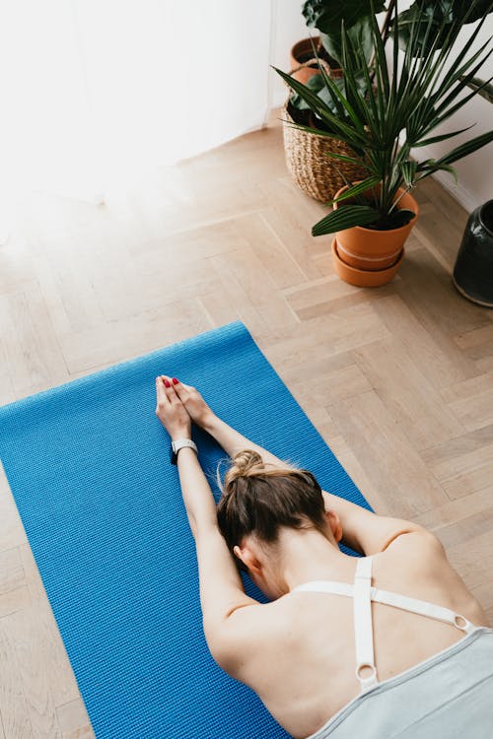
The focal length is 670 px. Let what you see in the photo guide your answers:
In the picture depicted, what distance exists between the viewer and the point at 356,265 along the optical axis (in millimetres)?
2363

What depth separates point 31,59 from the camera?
2.23 m

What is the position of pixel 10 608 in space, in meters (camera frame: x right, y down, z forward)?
(-0.61, 0.62, 1.72)

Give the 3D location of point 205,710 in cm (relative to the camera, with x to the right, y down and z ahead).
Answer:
(-10, 80, 155)

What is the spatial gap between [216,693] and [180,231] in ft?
5.42

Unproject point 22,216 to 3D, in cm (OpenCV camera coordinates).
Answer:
(-88, -60, 262)

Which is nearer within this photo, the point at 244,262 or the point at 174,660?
the point at 174,660

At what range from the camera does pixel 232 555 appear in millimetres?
1591

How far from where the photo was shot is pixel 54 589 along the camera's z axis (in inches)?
67.8

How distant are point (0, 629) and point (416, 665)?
3.50 ft

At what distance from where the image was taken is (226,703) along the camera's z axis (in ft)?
5.13

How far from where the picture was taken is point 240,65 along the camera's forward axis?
8.87 ft

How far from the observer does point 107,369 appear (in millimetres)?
2150

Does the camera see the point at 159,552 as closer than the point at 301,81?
Yes

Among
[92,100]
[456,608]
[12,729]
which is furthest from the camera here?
[92,100]

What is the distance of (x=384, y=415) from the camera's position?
2088 mm

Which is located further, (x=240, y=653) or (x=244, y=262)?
(x=244, y=262)

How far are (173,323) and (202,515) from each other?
0.80 m

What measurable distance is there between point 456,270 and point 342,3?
0.96 meters

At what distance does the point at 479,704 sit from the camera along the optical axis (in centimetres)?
115

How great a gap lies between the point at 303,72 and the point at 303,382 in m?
1.31

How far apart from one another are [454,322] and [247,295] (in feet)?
2.39

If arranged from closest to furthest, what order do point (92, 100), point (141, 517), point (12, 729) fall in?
point (12, 729)
point (141, 517)
point (92, 100)
